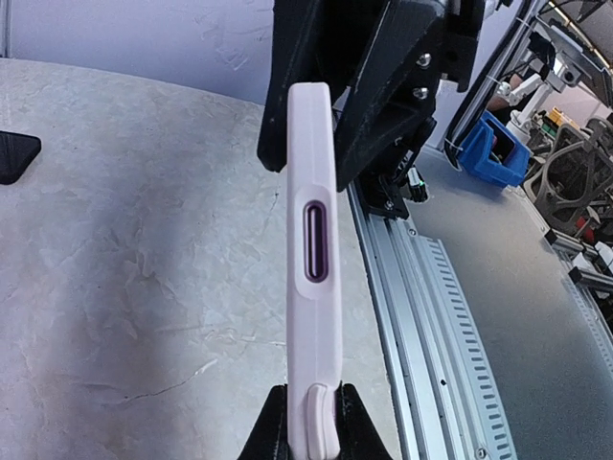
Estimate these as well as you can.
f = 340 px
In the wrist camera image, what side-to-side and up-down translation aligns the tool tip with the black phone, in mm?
Move 312 millimetres left and 49 millimetres up.
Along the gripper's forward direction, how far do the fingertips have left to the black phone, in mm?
218 millimetres along the approach axis.
